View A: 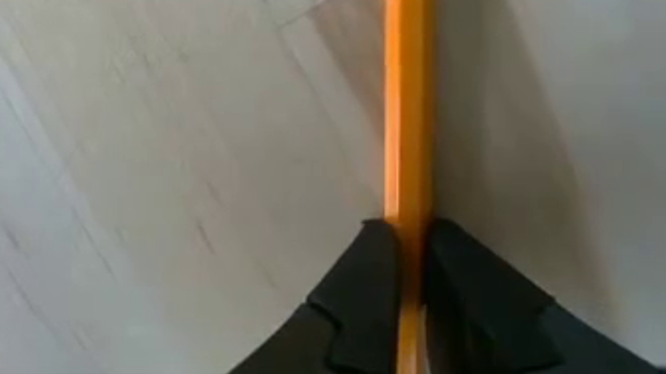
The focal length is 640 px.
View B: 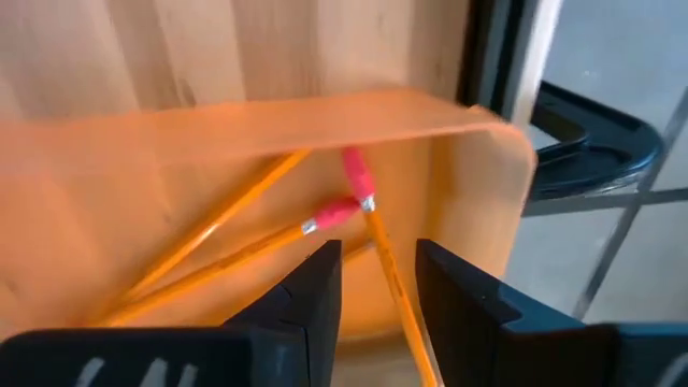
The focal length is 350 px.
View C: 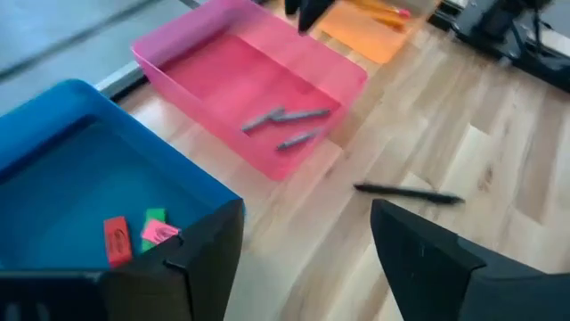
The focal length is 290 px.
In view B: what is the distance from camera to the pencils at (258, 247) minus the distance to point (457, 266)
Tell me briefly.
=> Close to 10.2 cm.
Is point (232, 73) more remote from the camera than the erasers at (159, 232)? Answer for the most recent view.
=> Yes
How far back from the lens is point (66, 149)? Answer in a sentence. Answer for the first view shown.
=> The camera is 10.7 cm from point (66, 149).
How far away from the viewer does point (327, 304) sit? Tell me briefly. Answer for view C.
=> Roughly 29.5 cm from the viewpoint.
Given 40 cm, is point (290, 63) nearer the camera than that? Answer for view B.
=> Yes
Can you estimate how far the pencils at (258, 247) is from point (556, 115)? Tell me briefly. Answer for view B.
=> roughly 17.4 cm
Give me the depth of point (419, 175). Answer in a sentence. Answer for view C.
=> Point (419, 175) sits about 38.9 cm away.
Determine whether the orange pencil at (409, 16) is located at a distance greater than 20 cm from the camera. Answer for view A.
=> No
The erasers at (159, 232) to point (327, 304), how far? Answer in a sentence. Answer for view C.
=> The distance is about 18.7 cm.
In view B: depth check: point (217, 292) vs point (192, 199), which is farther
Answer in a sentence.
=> Point (217, 292) is deeper.
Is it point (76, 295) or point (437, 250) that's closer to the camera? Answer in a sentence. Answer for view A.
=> The nearer one is point (437, 250).
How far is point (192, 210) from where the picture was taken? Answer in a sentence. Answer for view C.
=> I'd estimate 32.5 cm.
